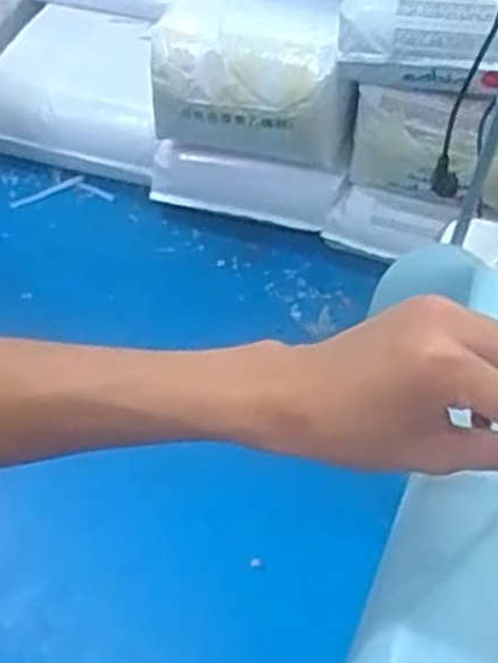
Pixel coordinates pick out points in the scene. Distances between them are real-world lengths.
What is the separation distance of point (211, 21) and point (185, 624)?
919 mm

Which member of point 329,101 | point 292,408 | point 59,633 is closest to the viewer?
point 292,408

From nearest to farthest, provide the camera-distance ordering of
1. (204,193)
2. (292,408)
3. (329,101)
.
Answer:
(292,408)
(329,101)
(204,193)

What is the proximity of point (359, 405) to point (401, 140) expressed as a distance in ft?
3.561

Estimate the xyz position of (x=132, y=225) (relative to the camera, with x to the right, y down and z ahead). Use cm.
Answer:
(-22.7, -20.8, 165.8)

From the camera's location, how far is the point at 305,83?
1.340m

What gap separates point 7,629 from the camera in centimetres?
112.5

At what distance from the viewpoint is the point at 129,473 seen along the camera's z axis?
1.272 m

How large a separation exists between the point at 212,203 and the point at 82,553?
69.9 cm

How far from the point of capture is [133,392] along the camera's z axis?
41.7 centimetres

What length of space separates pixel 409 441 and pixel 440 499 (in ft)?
0.289

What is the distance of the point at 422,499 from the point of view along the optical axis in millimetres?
467

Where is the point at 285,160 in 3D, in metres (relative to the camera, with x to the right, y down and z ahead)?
(0.065, -0.312, 1.541)

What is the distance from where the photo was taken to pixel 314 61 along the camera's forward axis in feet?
4.314

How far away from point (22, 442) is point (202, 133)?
42.95 inches

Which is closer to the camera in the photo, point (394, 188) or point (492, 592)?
point (492, 592)

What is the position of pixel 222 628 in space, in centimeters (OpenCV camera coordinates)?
(-3.7, 39.4, 118.4)

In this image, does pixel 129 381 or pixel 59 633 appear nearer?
pixel 129 381

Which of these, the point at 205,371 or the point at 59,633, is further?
the point at 59,633

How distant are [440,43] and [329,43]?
6.60 inches

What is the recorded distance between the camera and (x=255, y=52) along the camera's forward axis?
1.331 m

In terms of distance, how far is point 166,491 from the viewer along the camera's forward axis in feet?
4.152

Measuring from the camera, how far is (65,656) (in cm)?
115.9
